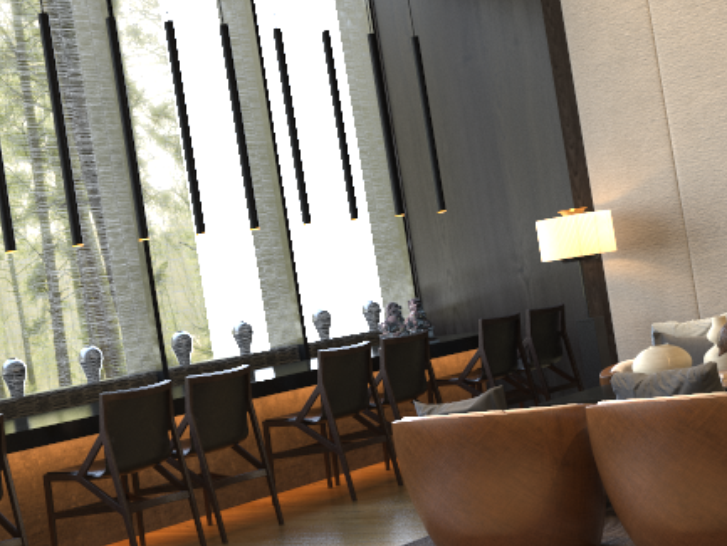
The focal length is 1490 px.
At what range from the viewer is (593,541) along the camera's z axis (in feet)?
18.6

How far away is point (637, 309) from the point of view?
778 cm

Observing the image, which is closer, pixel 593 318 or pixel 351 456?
pixel 593 318

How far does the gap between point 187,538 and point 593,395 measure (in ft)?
7.68

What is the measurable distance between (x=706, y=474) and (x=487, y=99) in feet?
23.1

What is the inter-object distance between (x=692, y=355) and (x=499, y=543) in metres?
1.83

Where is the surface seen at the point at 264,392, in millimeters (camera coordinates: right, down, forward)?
(-557, 668, 8307)

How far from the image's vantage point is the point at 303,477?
8986 millimetres

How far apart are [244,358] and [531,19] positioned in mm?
3412

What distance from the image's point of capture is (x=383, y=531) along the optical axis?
685 centimetres

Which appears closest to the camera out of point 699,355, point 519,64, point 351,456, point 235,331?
point 699,355

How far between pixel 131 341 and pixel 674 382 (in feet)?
18.3

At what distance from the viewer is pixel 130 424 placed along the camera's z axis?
6886 millimetres

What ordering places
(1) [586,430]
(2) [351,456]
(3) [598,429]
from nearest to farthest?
(3) [598,429]
(1) [586,430]
(2) [351,456]

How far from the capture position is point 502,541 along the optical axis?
5.56 m

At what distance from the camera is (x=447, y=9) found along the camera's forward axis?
1187 cm

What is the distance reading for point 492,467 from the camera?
546cm

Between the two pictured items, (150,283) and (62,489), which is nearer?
(62,489)

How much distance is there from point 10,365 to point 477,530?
4229 mm

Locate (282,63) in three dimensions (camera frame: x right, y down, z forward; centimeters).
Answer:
(-51, -133, 939)

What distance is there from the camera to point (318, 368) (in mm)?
8057

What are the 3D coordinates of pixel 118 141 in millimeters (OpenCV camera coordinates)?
(-1645, -879, 9872)

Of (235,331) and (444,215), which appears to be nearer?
(235,331)
